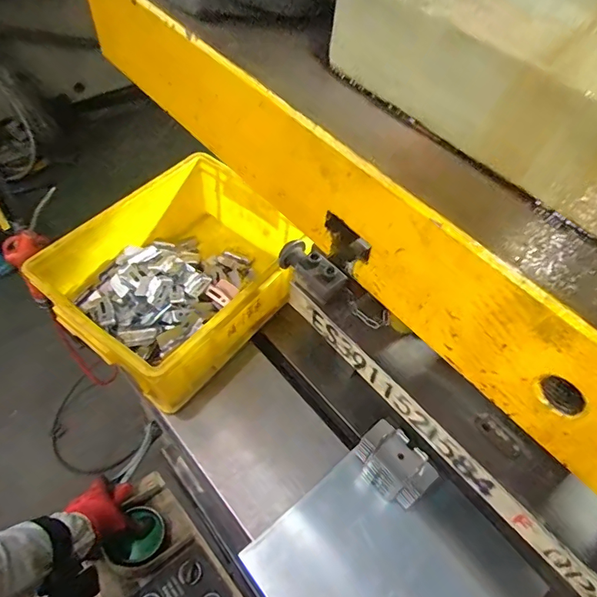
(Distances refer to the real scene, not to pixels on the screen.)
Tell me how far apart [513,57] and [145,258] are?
59.6cm

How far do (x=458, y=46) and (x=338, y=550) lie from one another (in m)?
0.543

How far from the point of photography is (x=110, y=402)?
1.746 m

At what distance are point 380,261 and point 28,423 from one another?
1.785 m

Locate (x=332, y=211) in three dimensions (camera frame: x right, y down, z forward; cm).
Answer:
(2.2, -5.5, 29.9)

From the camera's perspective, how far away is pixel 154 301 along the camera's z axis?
665mm

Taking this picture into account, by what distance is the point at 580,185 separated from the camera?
0.224 m

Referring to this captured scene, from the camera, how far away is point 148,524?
664mm

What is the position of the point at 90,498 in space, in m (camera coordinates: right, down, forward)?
(-0.264, 0.254, 0.596)

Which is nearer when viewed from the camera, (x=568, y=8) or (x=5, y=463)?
(x=568, y=8)

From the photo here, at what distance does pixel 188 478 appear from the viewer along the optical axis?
0.871 m

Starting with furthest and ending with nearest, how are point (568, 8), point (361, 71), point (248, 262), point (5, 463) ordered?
point (5, 463)
point (248, 262)
point (361, 71)
point (568, 8)

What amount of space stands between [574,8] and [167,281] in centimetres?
58.5

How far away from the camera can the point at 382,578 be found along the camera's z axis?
0.552m

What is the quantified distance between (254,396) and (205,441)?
9.2cm

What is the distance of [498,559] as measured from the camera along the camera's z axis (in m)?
0.573

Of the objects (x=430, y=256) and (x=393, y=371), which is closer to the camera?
(x=430, y=256)

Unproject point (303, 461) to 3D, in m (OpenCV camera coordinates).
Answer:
(0.007, 0.222, 0.640)

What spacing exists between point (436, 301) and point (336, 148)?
10.3 cm

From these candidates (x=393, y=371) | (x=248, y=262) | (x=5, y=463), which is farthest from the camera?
(x=5, y=463)

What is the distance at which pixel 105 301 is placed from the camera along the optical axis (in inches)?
25.93

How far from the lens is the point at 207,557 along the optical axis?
66.5 cm

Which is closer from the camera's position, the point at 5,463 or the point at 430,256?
the point at 430,256
